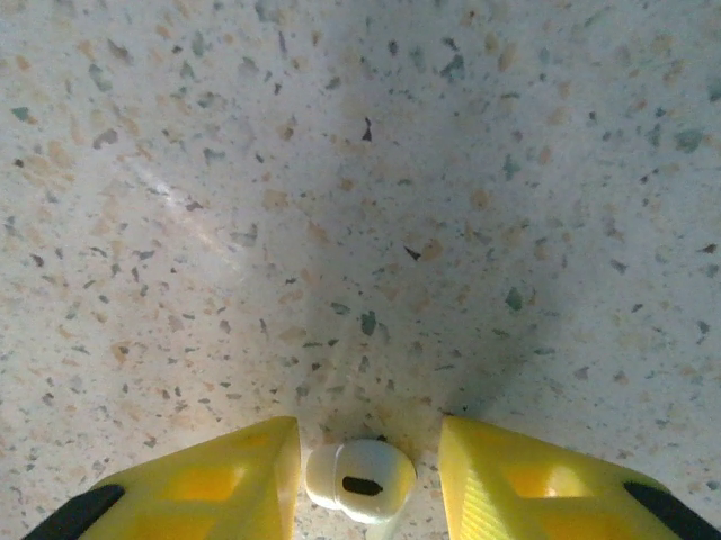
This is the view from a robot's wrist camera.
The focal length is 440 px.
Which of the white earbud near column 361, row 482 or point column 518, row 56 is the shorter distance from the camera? point column 518, row 56
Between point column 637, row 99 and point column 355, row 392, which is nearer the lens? point column 637, row 99
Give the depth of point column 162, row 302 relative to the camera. 8.4 cm
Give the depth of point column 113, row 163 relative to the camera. 7.3 cm
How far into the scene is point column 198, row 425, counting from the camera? 9.7 cm
